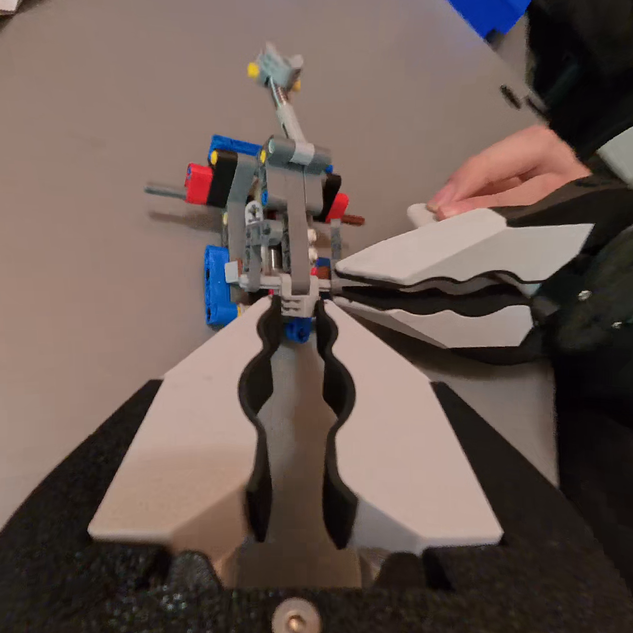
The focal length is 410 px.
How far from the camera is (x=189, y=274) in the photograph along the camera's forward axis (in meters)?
0.167

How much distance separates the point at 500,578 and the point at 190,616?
44mm

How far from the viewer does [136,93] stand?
0.193 m

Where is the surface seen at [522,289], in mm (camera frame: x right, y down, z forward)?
(102, -12, 208)

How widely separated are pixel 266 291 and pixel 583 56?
3.347ft

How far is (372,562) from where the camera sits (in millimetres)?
72

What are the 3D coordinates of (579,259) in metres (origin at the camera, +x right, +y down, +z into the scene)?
(0.114, -0.024, 0.184)

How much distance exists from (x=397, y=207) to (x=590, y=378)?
17.6 centimetres

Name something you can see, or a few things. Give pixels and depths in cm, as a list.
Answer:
- brick model [276, 224]: 15.2 cm

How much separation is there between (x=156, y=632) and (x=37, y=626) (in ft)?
0.057

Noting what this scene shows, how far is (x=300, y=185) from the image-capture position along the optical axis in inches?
6.33

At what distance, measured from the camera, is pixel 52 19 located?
0.604ft

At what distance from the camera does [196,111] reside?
209 mm

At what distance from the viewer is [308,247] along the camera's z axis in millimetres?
156

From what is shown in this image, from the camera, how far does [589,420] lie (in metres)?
0.291
